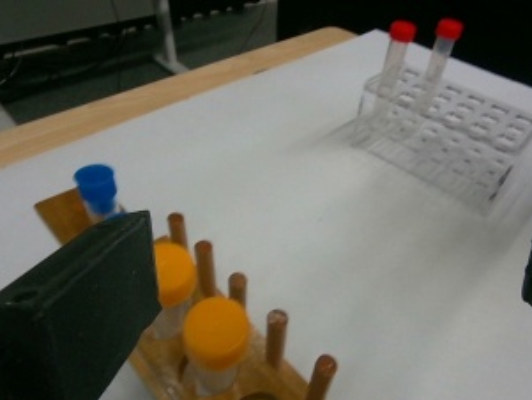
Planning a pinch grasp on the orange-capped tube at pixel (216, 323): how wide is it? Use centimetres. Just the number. 1.9
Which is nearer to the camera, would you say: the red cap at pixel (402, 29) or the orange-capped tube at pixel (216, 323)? orange-capped tube
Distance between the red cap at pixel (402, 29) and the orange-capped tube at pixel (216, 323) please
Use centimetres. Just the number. 30.8
